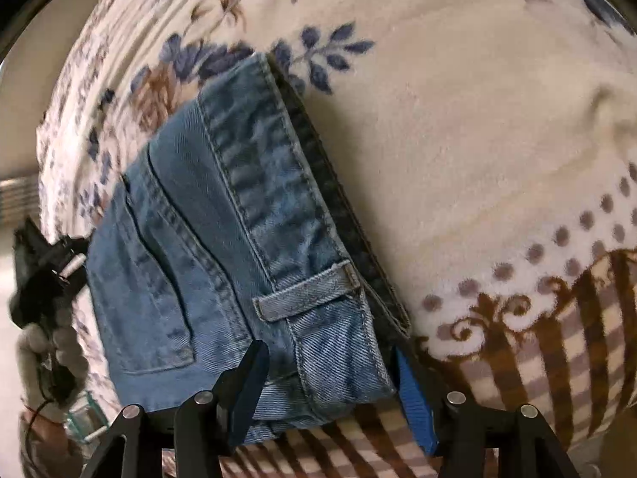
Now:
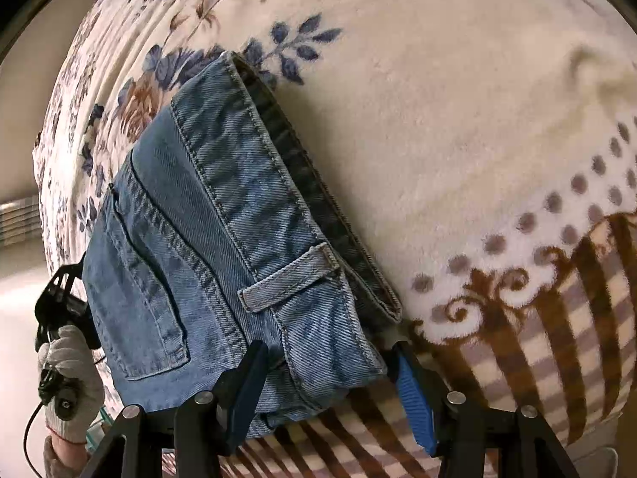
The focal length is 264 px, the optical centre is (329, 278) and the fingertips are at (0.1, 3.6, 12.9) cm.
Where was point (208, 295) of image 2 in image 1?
[221, 299]
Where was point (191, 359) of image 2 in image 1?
[197, 360]
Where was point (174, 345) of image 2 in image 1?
[179, 344]
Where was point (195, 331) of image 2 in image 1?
[203, 332]
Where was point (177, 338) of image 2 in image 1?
[182, 338]
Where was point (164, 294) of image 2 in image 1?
[172, 292]
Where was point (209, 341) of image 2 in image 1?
[218, 345]
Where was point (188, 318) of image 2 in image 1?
[197, 319]
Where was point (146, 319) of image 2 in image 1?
[151, 315]
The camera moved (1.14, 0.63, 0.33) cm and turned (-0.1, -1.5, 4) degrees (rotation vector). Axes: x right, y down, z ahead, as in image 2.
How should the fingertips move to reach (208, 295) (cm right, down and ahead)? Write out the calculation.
Same point in image 1: (221, 299)
Lens distortion: too large to triangulate
Estimated depth ≈ 13.2 cm
Right of the camera ≈ -6.6 cm
Down from the camera ≈ 0.9 cm
Offset = (right, down, depth) - fingertips = (-6.6, 0.9, 13.2) - (0.1, 3.6, 12.9) = (-6.7, -2.7, 0.3) cm
Would the fingertips close on that exact spot? no
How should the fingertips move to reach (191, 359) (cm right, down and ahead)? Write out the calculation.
Same point in image 1: (197, 360)
Lens distortion: too large to triangulate
Estimated depth ≈ 15.1 cm
Right of the camera ≈ -9.1 cm
Down from the camera ≈ 5.4 cm
Offset = (right, down, depth) - fingertips = (-9.1, 5.4, 15.1) - (0.1, 3.6, 12.9) = (-9.2, 1.8, 2.2) cm
Would the fingertips close on that exact spot? no
